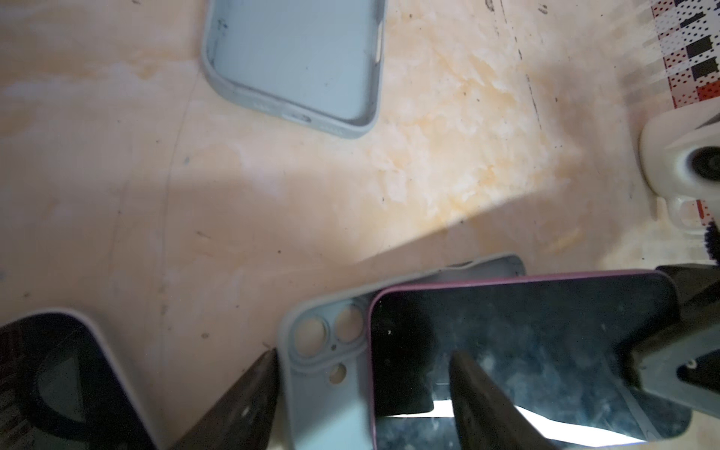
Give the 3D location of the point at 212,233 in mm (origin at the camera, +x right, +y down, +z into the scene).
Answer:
(-57, 4, 94)

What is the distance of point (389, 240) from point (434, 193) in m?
0.039

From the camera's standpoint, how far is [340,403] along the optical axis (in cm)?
10.7

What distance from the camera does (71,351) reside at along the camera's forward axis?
0.068 m

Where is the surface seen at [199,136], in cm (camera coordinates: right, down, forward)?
(-6.3, -3.0, 9.6)

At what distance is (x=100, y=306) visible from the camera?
0.079m

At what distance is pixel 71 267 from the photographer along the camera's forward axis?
7.7 centimetres

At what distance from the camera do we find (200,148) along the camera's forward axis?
95 mm

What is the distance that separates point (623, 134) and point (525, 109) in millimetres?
172

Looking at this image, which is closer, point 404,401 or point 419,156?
point 404,401

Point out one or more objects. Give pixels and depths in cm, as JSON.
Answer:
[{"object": "grey-blue soft phone case", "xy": [323, 389], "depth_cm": 10.5}]

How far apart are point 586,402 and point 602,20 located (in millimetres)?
370

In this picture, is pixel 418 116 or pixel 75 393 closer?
pixel 75 393

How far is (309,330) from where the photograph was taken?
0.106 m

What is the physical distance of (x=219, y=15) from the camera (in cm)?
10.2

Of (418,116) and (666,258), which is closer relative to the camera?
(418,116)

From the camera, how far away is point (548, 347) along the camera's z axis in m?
0.112

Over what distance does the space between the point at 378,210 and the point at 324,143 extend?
3.9 centimetres
